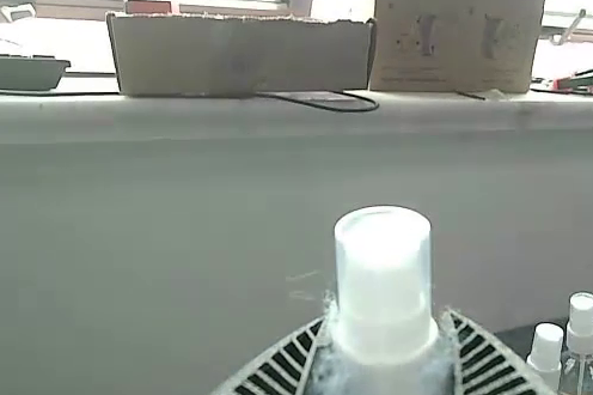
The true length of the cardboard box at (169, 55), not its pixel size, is 17.8 cm.
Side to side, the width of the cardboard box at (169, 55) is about 5.5 cm.
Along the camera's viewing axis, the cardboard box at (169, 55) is 36.2 cm out.
